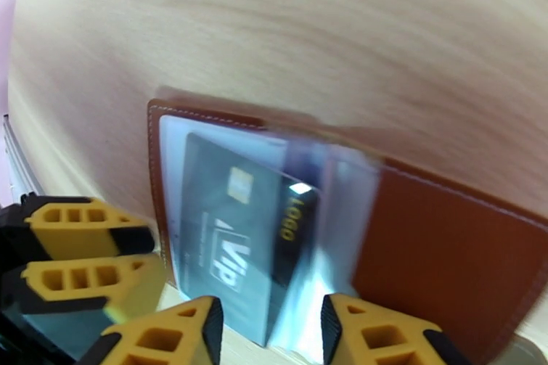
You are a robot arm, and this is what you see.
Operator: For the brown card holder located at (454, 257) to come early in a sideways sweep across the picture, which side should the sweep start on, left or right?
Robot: right
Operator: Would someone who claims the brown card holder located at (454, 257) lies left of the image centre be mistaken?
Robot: yes
